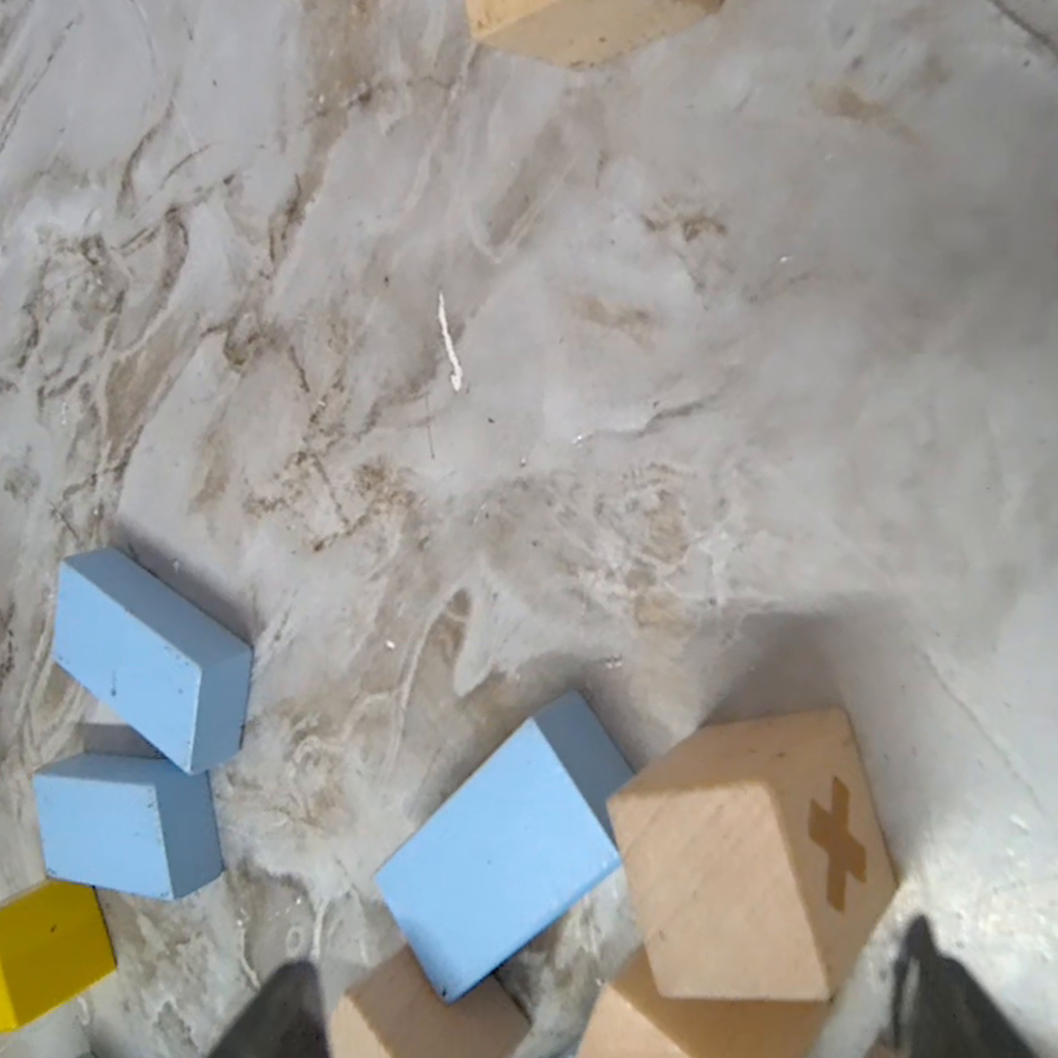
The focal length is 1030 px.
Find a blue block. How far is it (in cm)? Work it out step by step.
Position in the image: (512, 845)
Opposite edges: (462, 787), (566, 909)
Size in the image = √((566 − 462)² + (909 − 787)²) = 160 px
Actual size ≈ 2.9 cm
Depth = focal length × actual size ÷ size in the image = 1030 × 2.9 ÷ 160 = 18.7 cm
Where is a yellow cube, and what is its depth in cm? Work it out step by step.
Position in the image: (32, 954)
Opposite edges: (5, 904), (55, 1007)
Size in the image = √((55 − 5)² + (1007 − 904)²) = 114 px
Actual size ≈ 3.0 cm
Depth = focal length × actual size ÷ size in the image = 1030 × 3.0 ÷ 114 = 27.1 cm
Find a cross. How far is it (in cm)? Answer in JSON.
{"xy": [830, 833], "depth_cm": 15.4}
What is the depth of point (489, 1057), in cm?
20.5
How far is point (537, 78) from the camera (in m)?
0.190
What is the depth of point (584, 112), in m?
0.185
